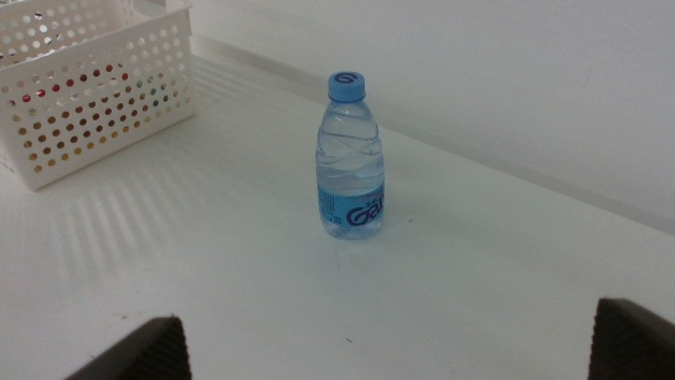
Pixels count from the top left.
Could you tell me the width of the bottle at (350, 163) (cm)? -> ~6.3 centimetres.
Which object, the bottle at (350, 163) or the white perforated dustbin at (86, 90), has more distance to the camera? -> The white perforated dustbin.
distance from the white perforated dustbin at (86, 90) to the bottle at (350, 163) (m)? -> ~0.331 metres.
